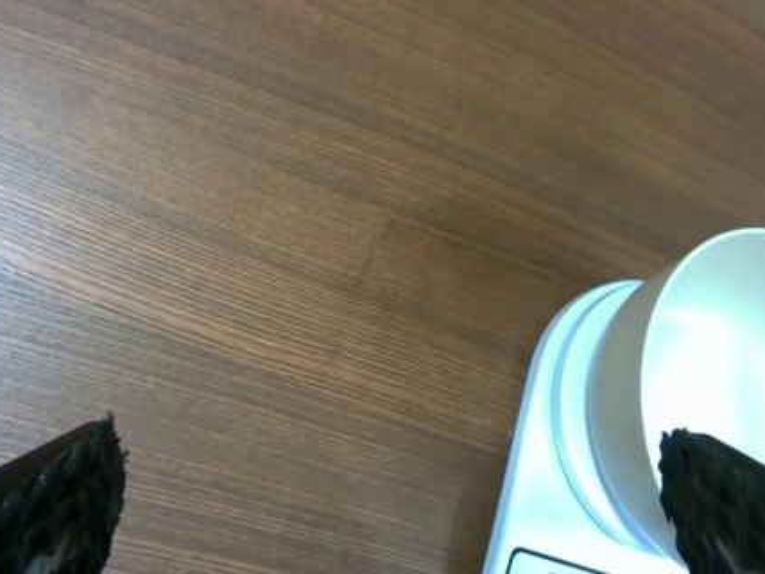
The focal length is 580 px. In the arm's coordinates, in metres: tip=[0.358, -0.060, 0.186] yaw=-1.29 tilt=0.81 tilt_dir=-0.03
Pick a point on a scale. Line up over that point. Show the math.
Scale: at (561, 535)
Going straight down, the gripper lands at: (274, 444)
Error right in the image ~ 0.139 m
Error up in the image ~ -0.041 m
Image right, in the arm's axes = (cos(yaw), sin(yaw)) = (cos(-1.29), sin(-1.29)) = (0.277, -0.961)
Image up, in the arm's axes = (-sin(yaw), cos(yaw)) = (0.961, 0.277)
Move = error right * image right + error up * image up = 0.139 * (0.277, -0.961) + (-0.041) * (0.961, 0.277) = (-0.001, -0.145) m
New position = tip + move = (0.358, -0.060) + (-0.001, -0.145) = (0.357, -0.205) m
Length of the move = sqrt((-0.001)**2 + (-0.145)**2) = 0.145 m
Lined up before the move (within 0.02 m)? 0.145 >= 0.02, so no
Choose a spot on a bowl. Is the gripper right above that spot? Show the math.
Bowl: at (756, 357)
Going straight down, the gripper lands at: (274, 444)
Error right in the image ~ 0.256 m
Error up in the image ~ 0.048 m
Image right, in the arm's axes = (cos(yaw), sin(yaw)) = (cos(-1.29), sin(-1.29)) = (0.277, -0.961)
Image up, in the arm's axes = (-sin(yaw), cos(yaw)) = (0.961, 0.277)
Move = error right * image right + error up * image up = 0.256 * (0.277, -0.961) + 0.048 * (0.961, 0.277) = (0.117, -0.233) m
New position = tip + move = (0.358, -0.060) + (0.117, -0.233) = (0.475, -0.293) m
Length of the move = sqrt(0.117**2 + (-0.233)**2) = 0.261 m
Lined up (within 0.02 m)? 0.261 >= 0.02, so no
